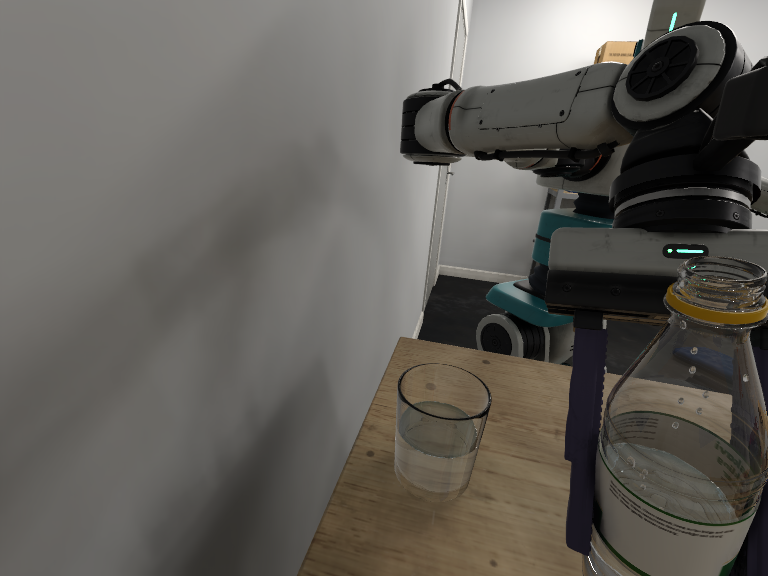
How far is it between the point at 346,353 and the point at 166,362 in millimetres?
574

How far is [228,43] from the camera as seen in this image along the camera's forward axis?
0.334 metres

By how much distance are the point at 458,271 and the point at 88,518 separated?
3684 millimetres

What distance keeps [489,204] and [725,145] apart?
11.653 feet

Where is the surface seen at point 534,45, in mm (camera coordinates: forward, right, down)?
(3062, 1224, -1972)

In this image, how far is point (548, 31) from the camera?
3.011 m

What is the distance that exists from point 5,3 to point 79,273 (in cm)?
13.8

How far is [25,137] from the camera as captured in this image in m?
0.196

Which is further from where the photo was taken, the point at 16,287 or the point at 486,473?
the point at 486,473

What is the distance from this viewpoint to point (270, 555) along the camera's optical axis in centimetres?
60.8

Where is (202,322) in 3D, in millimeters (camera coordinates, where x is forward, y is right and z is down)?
(356, -172, 33)

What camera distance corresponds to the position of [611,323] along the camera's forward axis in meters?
3.000

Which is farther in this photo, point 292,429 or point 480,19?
point 480,19

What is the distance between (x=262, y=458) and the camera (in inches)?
20.71

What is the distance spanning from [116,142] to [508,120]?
0.971 feet

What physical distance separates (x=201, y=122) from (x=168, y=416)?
0.255m

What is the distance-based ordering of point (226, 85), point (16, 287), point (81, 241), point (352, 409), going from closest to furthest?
point (16, 287)
point (81, 241)
point (226, 85)
point (352, 409)

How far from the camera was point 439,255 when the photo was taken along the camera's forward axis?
3742 millimetres

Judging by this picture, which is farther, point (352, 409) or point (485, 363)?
point (352, 409)

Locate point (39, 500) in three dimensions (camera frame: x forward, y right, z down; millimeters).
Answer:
(231, -212, 130)

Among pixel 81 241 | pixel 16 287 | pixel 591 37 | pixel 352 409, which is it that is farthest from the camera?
pixel 591 37

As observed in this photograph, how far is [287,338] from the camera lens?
54.7 cm

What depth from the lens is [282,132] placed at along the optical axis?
0.447m
